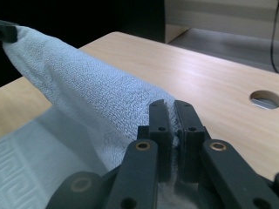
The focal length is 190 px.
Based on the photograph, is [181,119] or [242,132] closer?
[181,119]

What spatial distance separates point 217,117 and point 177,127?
0.236m

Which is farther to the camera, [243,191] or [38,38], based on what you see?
[38,38]

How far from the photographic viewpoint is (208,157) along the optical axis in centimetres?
6.2

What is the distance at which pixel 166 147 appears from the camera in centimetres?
7.7

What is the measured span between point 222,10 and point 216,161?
58.93 inches

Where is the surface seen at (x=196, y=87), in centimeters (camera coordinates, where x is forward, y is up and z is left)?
(36.2, 3.3, -11.1)

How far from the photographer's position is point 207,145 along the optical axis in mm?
68

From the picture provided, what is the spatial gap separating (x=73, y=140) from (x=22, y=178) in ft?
0.282

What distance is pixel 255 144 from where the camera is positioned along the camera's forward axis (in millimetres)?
250

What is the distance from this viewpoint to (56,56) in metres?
0.214

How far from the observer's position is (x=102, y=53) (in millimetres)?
560

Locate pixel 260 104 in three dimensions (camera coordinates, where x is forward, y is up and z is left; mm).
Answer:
(301, 1, -201)

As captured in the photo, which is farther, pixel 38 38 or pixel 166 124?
pixel 38 38

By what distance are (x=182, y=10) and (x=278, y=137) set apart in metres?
1.490

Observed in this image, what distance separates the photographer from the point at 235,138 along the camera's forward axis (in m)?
0.263

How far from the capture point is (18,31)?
0.275 metres
